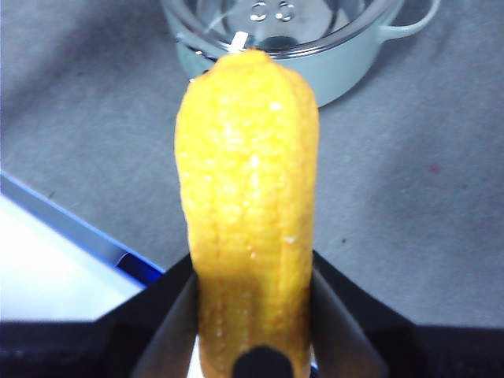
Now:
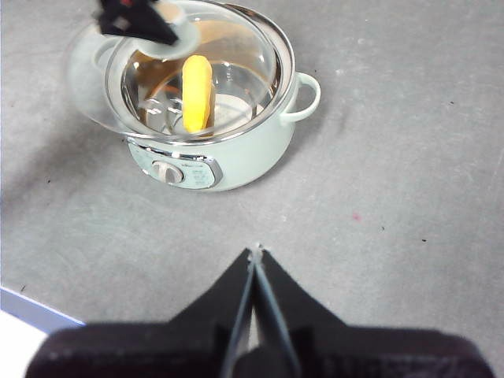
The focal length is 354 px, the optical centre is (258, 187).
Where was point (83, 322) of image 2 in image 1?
[115, 240]
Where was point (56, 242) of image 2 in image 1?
[87, 148]
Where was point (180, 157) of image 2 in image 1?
hidden
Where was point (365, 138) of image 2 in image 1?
[466, 70]
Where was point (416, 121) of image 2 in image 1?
out of view
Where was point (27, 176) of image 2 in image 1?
[54, 65]
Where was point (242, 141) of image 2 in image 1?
[319, 59]
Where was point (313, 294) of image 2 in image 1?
[368, 250]
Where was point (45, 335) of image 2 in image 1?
[76, 246]
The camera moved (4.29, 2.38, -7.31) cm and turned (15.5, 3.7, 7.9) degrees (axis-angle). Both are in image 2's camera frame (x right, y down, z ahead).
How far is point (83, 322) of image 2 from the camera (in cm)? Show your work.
Same point in image 1: (115, 240)
Lens distortion: small
Without the rotation = (115, 240) rotated by (-15.5, -3.7, -7.9) degrees = (90, 372)
Disparity in y = 372 - 322 = 50 px
Pixels from centre = 372 - 187 = 185 px
Depth = (focal length * move down - pixels from centre * move ahead) / disparity = (354 * 2.38 - 185 * (-7.31)) / 50 = (842.52 - (-1352.35)) / 50 = 2194.87 / 50 = 43.9 cm
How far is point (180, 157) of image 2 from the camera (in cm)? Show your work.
Same point in image 1: hidden, so can't triangulate
Depth: about 40.8 cm
